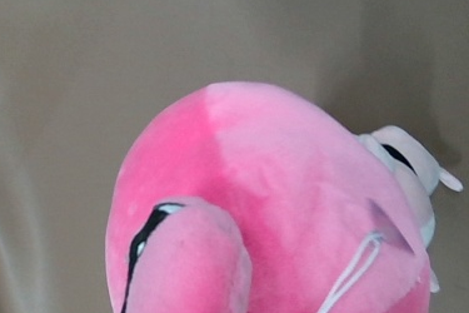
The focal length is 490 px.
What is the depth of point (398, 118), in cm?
54.1
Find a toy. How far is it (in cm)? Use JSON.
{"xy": [268, 273], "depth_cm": 17.3}
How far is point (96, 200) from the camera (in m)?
0.639
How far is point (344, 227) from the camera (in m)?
0.182
